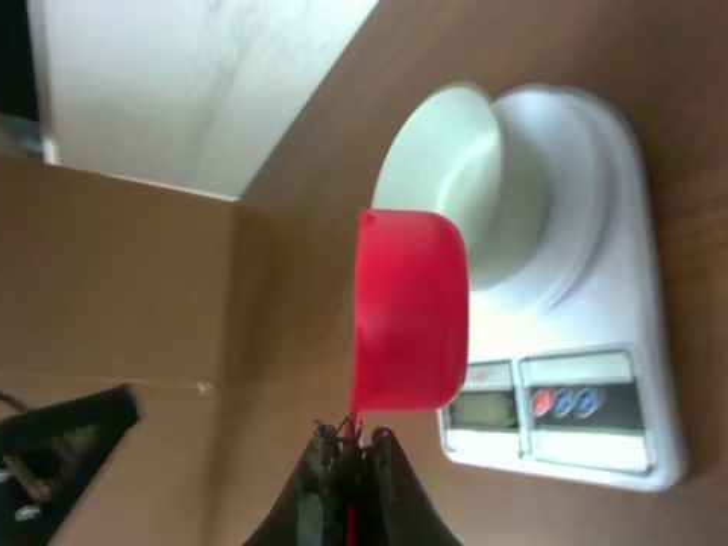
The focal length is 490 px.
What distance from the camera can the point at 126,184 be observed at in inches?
40.17

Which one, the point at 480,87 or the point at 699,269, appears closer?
the point at 699,269

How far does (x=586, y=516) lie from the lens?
0.252 m

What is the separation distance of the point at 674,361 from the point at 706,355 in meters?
0.014

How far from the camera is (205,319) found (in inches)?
39.84

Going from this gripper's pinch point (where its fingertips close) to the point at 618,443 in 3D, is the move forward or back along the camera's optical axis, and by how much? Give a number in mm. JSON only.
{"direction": "forward", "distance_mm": 131}

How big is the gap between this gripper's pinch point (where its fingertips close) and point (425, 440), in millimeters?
303

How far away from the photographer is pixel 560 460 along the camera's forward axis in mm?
254

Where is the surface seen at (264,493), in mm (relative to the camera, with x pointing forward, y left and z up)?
(659, 134, -296)

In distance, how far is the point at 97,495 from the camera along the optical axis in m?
0.850

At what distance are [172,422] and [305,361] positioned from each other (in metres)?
0.469

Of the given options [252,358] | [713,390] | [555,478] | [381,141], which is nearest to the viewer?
[713,390]

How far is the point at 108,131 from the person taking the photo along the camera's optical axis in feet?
2.859

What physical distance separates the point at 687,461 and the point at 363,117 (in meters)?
0.473

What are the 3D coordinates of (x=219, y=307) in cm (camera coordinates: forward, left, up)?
(103.1, 30.4, -7.1)

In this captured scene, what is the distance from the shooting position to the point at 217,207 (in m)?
1.093

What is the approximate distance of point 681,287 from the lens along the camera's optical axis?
0.753 ft

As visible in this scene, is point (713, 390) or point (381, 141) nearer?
point (713, 390)

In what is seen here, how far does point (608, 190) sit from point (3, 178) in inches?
41.63

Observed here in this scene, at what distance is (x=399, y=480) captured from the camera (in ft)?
0.229

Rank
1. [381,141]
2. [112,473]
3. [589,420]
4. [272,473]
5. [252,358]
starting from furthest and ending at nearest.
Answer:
1. [112,473]
2. [252,358]
3. [272,473]
4. [381,141]
5. [589,420]

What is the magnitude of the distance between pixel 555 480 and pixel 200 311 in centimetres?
86.4

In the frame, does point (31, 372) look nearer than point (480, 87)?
No

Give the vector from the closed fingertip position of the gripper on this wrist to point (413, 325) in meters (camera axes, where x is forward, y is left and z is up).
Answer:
(0.011, -0.011, 0.023)

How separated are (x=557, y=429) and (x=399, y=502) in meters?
0.222

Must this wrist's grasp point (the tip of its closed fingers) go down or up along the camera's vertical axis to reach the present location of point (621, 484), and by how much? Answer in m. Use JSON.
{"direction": "down", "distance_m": 0.063}

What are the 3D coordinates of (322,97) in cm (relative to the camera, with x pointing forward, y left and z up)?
(71.4, 6.1, 25.5)
